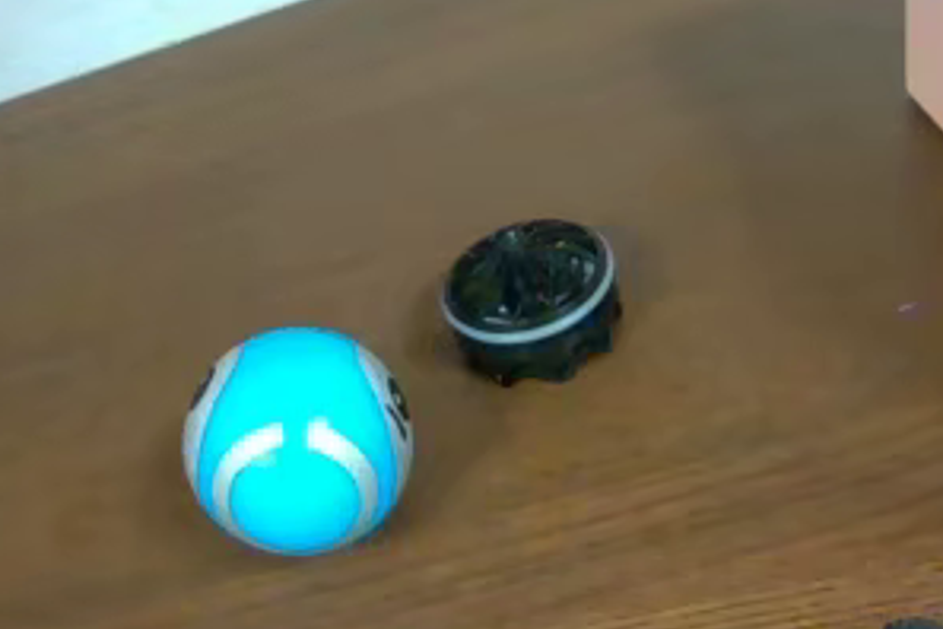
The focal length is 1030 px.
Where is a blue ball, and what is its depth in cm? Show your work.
Location: (296, 443)
Edges: (185, 441), (411, 441)
Size in the image = 411 − 185 = 226 px
Physical size ≈ 5.7 cm
Depth = focal length × physical size / size in the image = 1030 × 5.7 / 226 = 26.0 cm
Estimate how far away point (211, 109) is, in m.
0.52
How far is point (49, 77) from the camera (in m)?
0.62
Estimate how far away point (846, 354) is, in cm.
27.6
